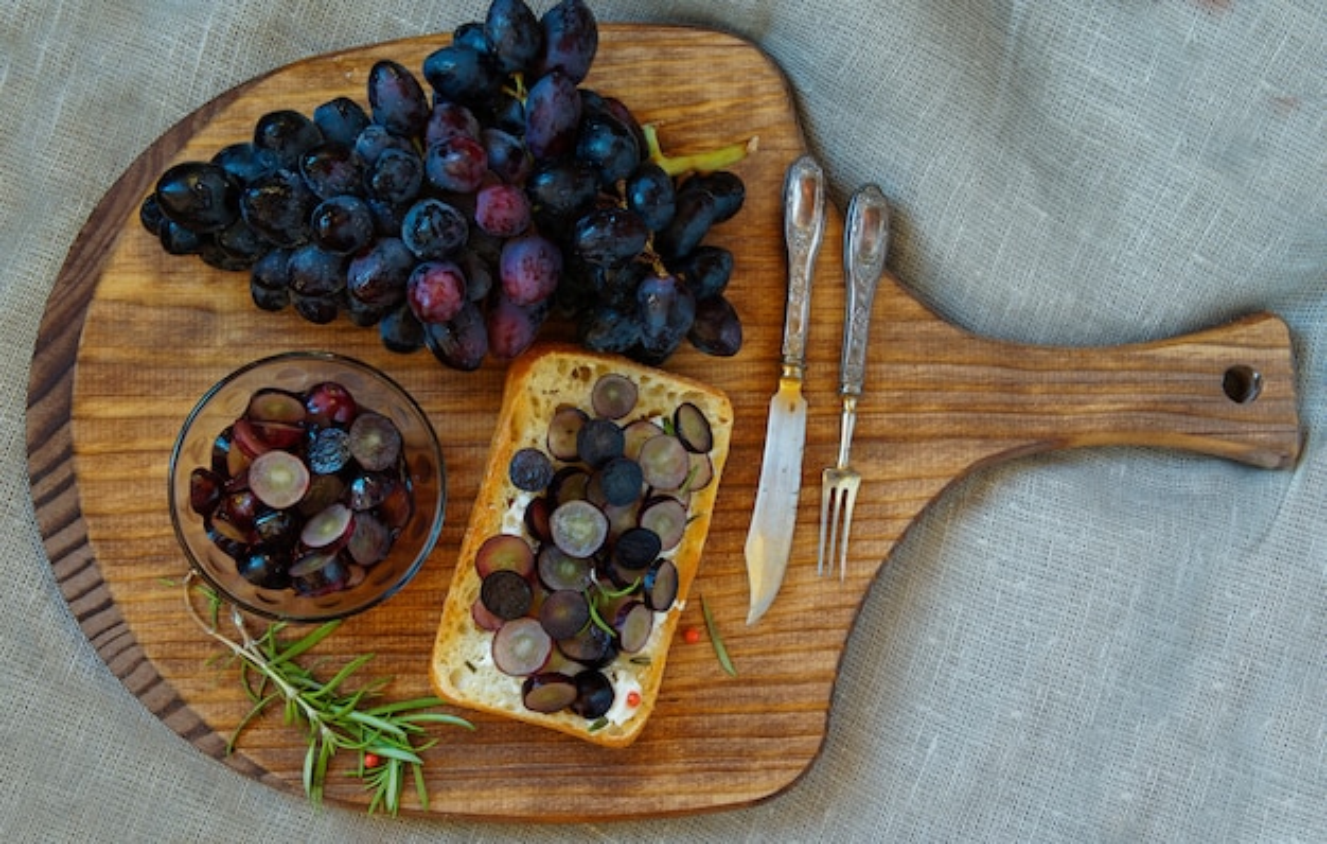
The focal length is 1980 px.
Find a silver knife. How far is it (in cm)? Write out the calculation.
Pixel: (789, 393)
Opposite edges: (751, 622), (810, 160)
Span in pixels = √((810 − 751)² + (622 − 160)²) = 466 px
Physical span ≈ 17.4 cm
Distance from the camera = focal length × physical span / span in pixels = 1980 × 17.4 / 466 = 73.9 cm
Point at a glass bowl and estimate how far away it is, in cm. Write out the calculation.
Pixel: (236, 537)
Opposite edges: (170, 516), (444, 476)
Span in pixels = √((444 − 170)² + (516 − 476)²) = 277 px
Physical span ≈ 9.8 cm
Distance from the camera = focal length × physical span / span in pixels = 1980 × 9.8 / 277 = 70.1 cm
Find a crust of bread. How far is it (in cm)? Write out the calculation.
Pixel: (497, 505)
Opposite edges: (522, 717), (611, 357)
Span in pixels = √((611 − 522)² + (717 − 357)²) = 371 px
Physical span ≈ 13.6 cm
Distance from the camera = focal length × physical span / span in pixels = 1980 × 13.6 / 371 = 72.6 cm
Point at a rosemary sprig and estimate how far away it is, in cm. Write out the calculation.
Pixel: (327, 707)
Opposite edges: (185, 603), (427, 792)
Span in pixels = √((427 − 185)² + (792 − 603)²) = 307 px
Physical span ≈ 11.3 cm
Distance from the camera = focal length × physical span / span in pixels = 1980 × 11.3 / 307 = 72.9 cm
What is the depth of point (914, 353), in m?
0.758
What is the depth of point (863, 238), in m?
0.748
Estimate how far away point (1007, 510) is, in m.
0.780
